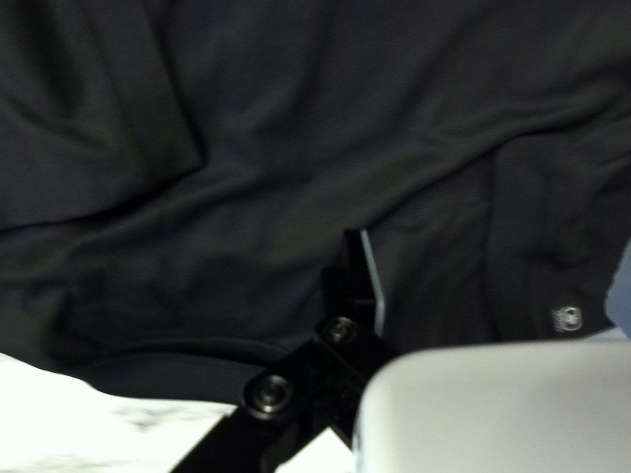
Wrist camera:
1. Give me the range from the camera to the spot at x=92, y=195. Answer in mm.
~233 mm.
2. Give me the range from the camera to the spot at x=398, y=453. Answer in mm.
~63 mm.
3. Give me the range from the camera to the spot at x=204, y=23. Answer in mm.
~230 mm.
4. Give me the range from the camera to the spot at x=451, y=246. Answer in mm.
~279 mm.
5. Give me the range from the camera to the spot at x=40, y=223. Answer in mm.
~257 mm.
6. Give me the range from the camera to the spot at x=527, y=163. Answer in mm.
~267 mm.
